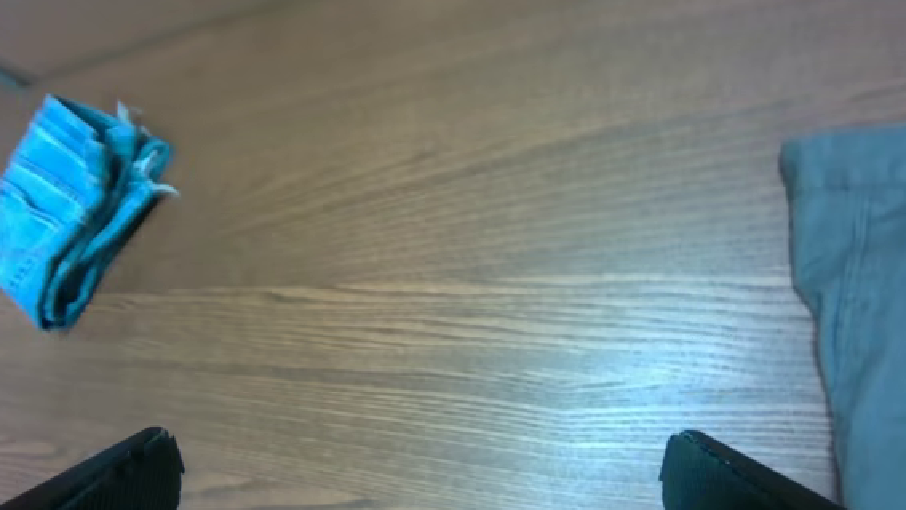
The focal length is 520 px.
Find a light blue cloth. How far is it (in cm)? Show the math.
Pixel: (79, 189)
Edges: (1, 286), (128, 120)
Apparent size = sqrt((128 - 1)^2 + (286 - 120)^2) = 209 px
True size ≈ 23.1 cm
Distance = focal length * true size / apparent size = 520 * 23.1 / 209 = 57.5 cm
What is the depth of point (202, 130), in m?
0.612
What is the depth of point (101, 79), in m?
0.765
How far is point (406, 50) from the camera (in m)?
0.514
